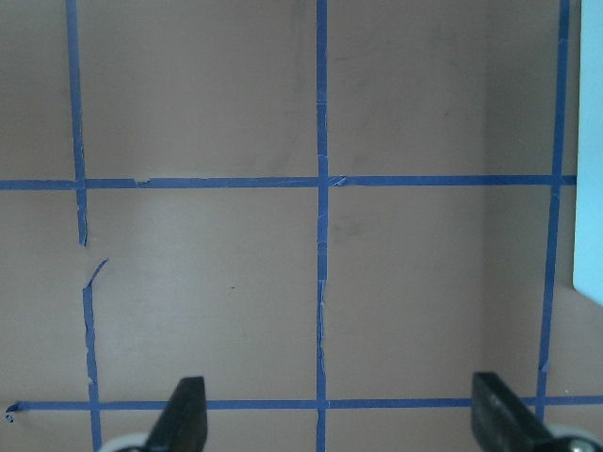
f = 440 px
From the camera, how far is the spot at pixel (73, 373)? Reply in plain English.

Roughly 473 mm from the viewpoint.

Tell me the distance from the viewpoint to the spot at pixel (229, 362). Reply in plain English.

About 473 mm from the camera.

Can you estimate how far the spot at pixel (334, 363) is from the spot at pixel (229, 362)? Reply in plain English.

About 114 mm, straight-line.

